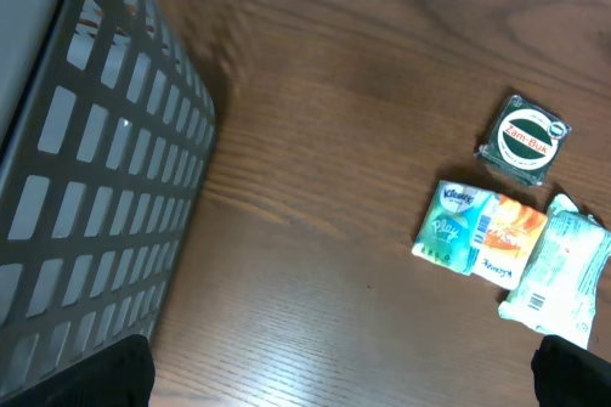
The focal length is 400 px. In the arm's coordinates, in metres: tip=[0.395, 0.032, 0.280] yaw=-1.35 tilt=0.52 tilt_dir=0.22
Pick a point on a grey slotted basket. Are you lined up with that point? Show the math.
Grey slotted basket: pixel (62, 260)
Going straight down, the gripper lands at: (338, 273)
Error right in the image ≈ -0.132 m
Error up in the image ≈ 0.018 m
Image right, in the arm's axes = (cos(yaw), sin(yaw)) = (cos(-1.35), sin(-1.35)) = (0.219, -0.976)
Image up, in the arm's axes = (-sin(yaw), cos(yaw)) = (0.976, 0.219)
Move = error right · image right + error up · image up = -0.132 · (0.219, -0.976) + 0.018 · (0.976, 0.219) = (-0.011, 0.133) m
Goal = tip + move = (0.395, 0.032) + (-0.011, 0.133) = (0.384, 0.165) m
Length of the move = √((-0.011)² + 0.133²) = 0.133 m
Lined up (within 0.02 m)? 0.133 ≥ 0.02, so no
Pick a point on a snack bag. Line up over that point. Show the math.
Snack bag: pixel (550, 303)
Going straight down, the gripper lands at: (338, 273)
Error right in the image ≈ 0.189 m
Error up in the image ≈ -0.023 m
Image right, in the arm's axes = (cos(yaw), sin(yaw)) = (cos(-1.35), sin(-1.35)) = (0.219, -0.976)
Image up, in the arm's axes = (-sin(yaw), cos(yaw)) = (0.976, 0.219)
Move = error right · image right + error up · image up = 0.189 · (0.219, -0.976) + (-0.023) · (0.976, 0.219) = (0.019, -0.190) m
Goal = tip + move = (0.395, 0.032) + (0.019, -0.190) = (0.414, -0.158) m
Length of the move = √(0.019² + (-0.190)²) = 0.191 m
Lined up before moving (within 0.02 m)? 0.191 ≥ 0.02, so no
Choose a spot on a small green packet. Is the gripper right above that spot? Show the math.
Small green packet: pixel (529, 133)
Going straight down, the gripper lands at: (338, 273)
Error right in the image ≈ 0.174 m
Error up in the image ≈ 0.130 m
Image right, in the arm's axes = (cos(yaw), sin(yaw)) = (cos(-1.35), sin(-1.35)) = (0.219, -0.976)
Image up, in the arm's axes = (-sin(yaw), cos(yaw)) = (0.976, 0.219)
Move = error right · image right + error up · image up = 0.174 · (0.219, -0.976) + 0.130 · (0.976, 0.219) = (0.165, -0.141) m
Goal = tip + move = (0.395, 0.032) + (0.165, -0.141) = (0.560, -0.109) m
Length of the move = √(0.165² + (-0.141)²) = 0.217 m
Lined up (within 0.02 m)? 0.217 ≥ 0.02, so no
